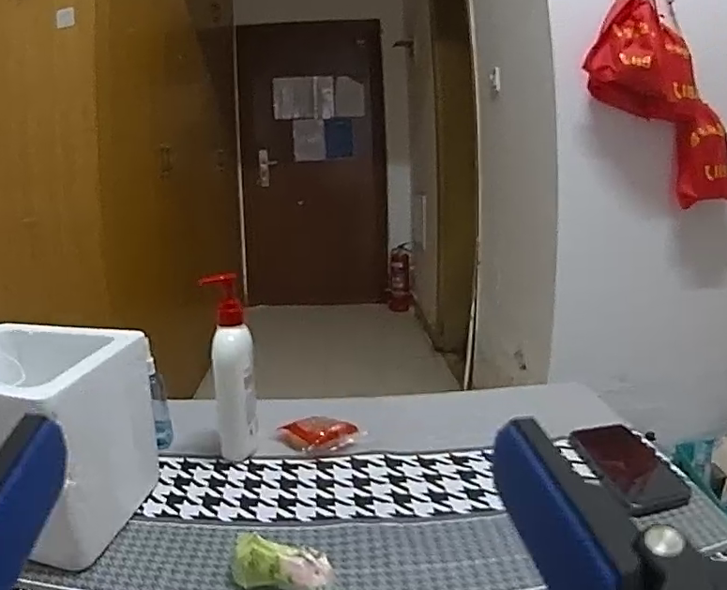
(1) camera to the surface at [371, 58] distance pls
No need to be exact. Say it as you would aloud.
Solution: Three hundred eighty-eight centimetres.
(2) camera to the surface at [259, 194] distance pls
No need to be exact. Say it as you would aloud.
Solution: Four hundred four centimetres.
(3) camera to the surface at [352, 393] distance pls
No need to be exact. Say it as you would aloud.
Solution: Two hundred sixty-seven centimetres.
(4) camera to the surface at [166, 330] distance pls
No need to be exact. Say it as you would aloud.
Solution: Two hundred seventeen centimetres.
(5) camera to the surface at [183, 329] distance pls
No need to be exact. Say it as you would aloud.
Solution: Two hundred forty-two centimetres.
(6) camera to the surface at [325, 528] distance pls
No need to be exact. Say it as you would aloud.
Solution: Forty-eight centimetres.
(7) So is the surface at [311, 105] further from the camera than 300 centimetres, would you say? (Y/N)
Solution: Y.
